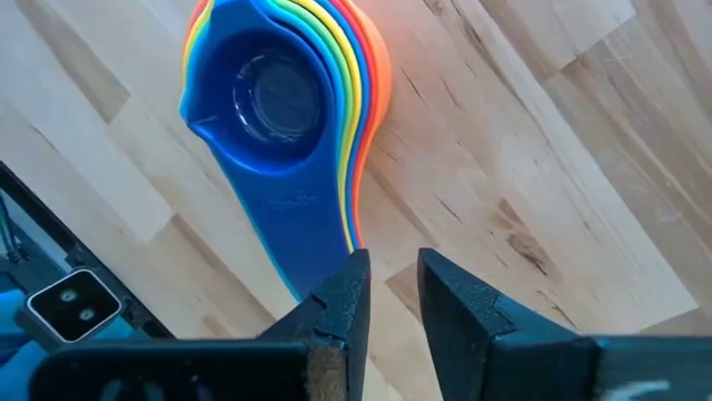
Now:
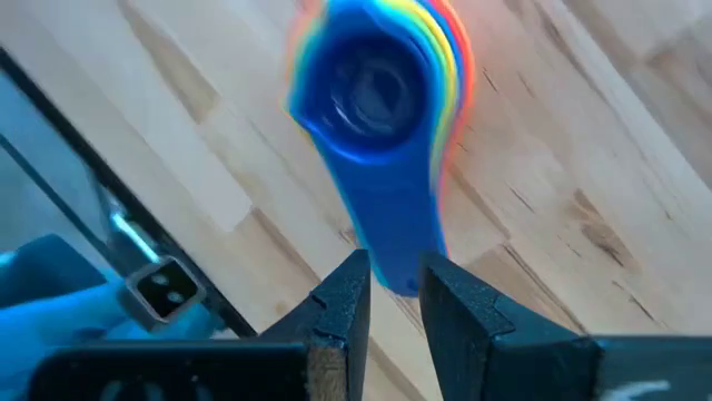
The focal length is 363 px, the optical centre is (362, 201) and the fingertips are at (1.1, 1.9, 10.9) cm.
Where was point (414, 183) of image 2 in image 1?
[320, 198]
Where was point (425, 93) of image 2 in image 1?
[325, 100]
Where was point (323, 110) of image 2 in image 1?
[219, 116]
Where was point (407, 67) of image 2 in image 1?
[306, 70]
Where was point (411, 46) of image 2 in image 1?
[304, 47]
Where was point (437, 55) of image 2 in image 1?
[336, 58]
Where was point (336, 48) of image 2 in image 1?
[226, 47]
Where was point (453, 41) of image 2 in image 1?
[355, 43]
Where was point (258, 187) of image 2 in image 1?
[177, 193]
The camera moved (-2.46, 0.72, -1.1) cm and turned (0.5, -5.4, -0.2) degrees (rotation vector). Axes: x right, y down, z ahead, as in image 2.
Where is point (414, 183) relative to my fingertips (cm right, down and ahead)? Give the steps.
Same point in image 1: (320, 198)
Lens distortion: small
Corrected for the turn = (320, 198) rotated by (-0.5, 5.4, 0.2) degrees = (354, 201)
Disparity in x = 354 - 414 = -60 px
Pixels from centre = 354 - 362 = -8 px
Depth = (focal length · move right - pixels from centre · move ahead) / disparity = (363 · (-2.46) - (-8) · (-1.1)) / (-60) = (-892.98 - 8.8) / (-60) = -901.78 / (-60) = 15.0 cm
Right of the camera = (x - centre x) · depth / focal length = (414 - 362) · 15.0 / 363 = 2.1 cm
Down from the camera = (y - centre y) · depth / focal length = (183 - 201) · 15.0 / 363 = -0.7 cm
From the fingertips = (right, down, depth) - fingertips = (2.1, -0.7, 15.0) - (1.1, 1.9, 10.9) = (1.0, -2.6, 4.1) cm
Is that point where the fingertips would close? no
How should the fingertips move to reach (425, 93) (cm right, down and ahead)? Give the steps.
Same point in image 1: (325, 100)
Lens distortion: small
Corrected for the turn = (325, 100) rotated by (-0.5, 5.4, 0.2) degrees = (360, 104)
Disparity in x = 360 - 425 = -65 px
Pixels from centre = 360 - 362 = -2 px
Depth = (focal length · move right - pixels from centre · move ahead) / disparity = (363 · (-2.46) - (-2) · (-1.1)) / (-65) = (-892.98 - 2.2) / (-65) = -895.18 / (-65) = 13.8 cm
Right of the camera = (x - centre x) · depth / focal length = (425 - 362) · 13.8 / 363 = 2.4 cm
Down from the camera = (y - centre y) · depth / focal length = (93 - 201) · 13.8 / 363 = -4.1 cm
From the fingertips = (right, down, depth) - fingertips = (2.4, -4.1, 13.8) - (1.1, 1.9, 10.9) = (1.3, -6.0, 2.9) cm
Is that point where the fingertips would close? no
